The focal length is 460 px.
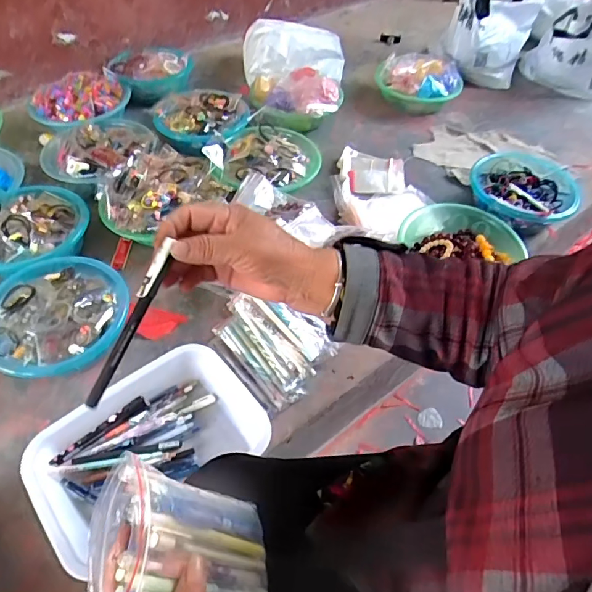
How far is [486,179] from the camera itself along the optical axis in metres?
1.032

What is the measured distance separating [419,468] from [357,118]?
3.404ft

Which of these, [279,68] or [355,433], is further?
[279,68]

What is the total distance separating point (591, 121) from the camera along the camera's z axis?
132.6 centimetres

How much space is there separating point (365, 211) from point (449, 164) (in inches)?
11.37

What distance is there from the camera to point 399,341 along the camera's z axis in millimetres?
410

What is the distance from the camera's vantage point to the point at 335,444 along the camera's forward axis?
0.885m

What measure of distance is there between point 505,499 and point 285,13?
72.80 inches

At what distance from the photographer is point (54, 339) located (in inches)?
27.64

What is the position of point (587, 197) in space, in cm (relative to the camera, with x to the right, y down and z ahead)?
(69.1, -23.5, 108.3)

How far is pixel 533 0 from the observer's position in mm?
1411

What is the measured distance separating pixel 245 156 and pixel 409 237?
0.397 meters

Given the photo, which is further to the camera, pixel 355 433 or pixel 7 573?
pixel 355 433

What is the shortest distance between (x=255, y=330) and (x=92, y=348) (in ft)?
0.831

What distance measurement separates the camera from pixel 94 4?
1.262m

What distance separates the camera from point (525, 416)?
0.269 metres

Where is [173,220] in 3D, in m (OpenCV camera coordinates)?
(-0.098, -0.060, 0.365)

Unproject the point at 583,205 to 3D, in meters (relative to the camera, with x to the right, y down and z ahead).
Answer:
(0.670, -0.212, 1.067)

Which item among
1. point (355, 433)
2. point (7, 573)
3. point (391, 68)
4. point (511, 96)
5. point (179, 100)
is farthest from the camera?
point (511, 96)

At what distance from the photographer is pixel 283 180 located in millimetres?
997

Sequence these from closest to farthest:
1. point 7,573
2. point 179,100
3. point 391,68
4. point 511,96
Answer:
1. point 7,573
2. point 179,100
3. point 391,68
4. point 511,96

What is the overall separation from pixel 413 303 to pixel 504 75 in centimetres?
137.1

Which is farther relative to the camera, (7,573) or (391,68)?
(391,68)
